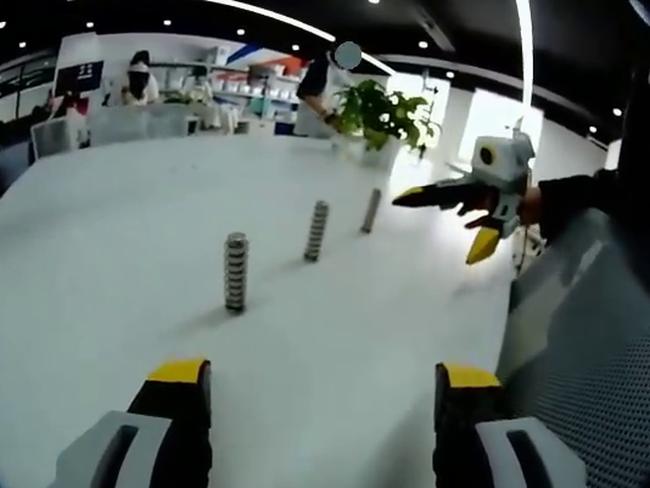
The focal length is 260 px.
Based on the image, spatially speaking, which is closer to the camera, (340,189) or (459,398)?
(459,398)

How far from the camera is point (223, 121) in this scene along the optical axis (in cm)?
233.9

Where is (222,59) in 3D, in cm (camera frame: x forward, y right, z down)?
(341.3, -182.7, -324.9)

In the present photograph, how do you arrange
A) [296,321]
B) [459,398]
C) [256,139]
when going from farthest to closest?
[256,139] → [296,321] → [459,398]

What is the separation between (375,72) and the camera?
452.4 centimetres

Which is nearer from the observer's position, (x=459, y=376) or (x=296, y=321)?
(x=459, y=376)

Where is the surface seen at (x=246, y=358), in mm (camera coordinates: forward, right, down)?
(140, -48, 69)

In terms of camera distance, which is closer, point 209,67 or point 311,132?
point 311,132

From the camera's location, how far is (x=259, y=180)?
471mm

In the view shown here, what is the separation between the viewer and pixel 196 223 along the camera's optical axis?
0.904ft

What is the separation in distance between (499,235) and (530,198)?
0.109 meters

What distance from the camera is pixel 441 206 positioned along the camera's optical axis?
33.4 centimetres

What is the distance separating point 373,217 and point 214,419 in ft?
0.940

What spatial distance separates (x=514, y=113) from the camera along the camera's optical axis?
3.051m

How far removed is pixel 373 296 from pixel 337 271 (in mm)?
44

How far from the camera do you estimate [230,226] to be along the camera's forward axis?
28.3 centimetres

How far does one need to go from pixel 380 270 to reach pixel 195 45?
500.1cm

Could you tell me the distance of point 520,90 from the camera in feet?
9.339

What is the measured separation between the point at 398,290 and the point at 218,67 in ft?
15.898

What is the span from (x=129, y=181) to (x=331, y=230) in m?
0.379

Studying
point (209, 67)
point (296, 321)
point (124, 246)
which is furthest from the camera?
point (209, 67)

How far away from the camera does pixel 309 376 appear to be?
0.455 ft

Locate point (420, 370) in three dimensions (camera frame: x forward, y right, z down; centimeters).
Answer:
(15.4, 6.6, 8.8)
